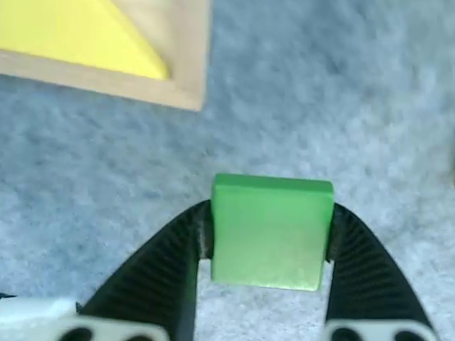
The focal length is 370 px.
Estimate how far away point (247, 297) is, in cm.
19.6
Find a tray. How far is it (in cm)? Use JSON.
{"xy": [194, 21], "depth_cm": 11.9}
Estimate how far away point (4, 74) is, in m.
0.146
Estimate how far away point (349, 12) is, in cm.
11.9
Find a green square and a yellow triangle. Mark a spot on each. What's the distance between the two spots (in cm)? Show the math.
Green square: pixel (271, 210), depth ≈ 11.0 cm
Yellow triangle: pixel (65, 14), depth ≈ 12.2 cm
Gap in the image plane ≈ 9.1 cm
Depth gap = 12.2 - 11.0 = 1.2 cm
Straight-line distance = sqrt(gap in the image plane^2 + depth gap^2) = sqrt(9.1^2 + 1.2^2) = 9.2 cm
